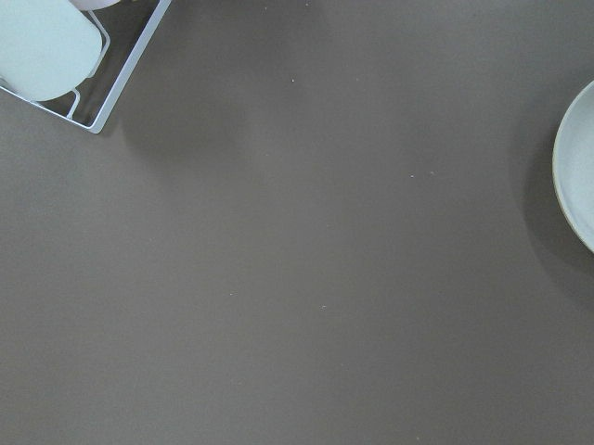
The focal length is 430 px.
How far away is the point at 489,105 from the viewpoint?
39.6cm

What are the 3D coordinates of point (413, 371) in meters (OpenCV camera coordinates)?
(0.099, 0.125, 0.369)

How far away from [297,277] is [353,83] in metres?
0.187

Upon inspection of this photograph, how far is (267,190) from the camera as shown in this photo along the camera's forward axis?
39.2 centimetres

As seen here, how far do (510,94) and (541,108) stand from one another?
3.0cm

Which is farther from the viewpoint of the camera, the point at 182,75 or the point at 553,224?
the point at 182,75

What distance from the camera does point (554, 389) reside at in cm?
36.4

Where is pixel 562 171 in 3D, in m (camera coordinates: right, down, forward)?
(0.234, -0.048, 0.380)

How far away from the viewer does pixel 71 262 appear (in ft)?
1.279

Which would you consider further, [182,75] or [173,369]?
[182,75]

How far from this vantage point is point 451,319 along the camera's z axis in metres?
0.373

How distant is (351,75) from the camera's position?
1.322 ft

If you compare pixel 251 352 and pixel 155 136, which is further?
pixel 155 136

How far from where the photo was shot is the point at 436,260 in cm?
38.0

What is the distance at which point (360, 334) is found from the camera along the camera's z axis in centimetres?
37.4

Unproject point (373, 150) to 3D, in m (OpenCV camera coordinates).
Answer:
(0.069, -0.068, 0.394)

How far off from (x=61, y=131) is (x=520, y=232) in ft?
1.410

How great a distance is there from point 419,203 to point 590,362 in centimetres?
19.7

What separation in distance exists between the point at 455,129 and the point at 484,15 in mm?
116

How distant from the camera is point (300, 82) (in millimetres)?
404

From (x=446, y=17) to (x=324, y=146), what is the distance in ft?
0.559
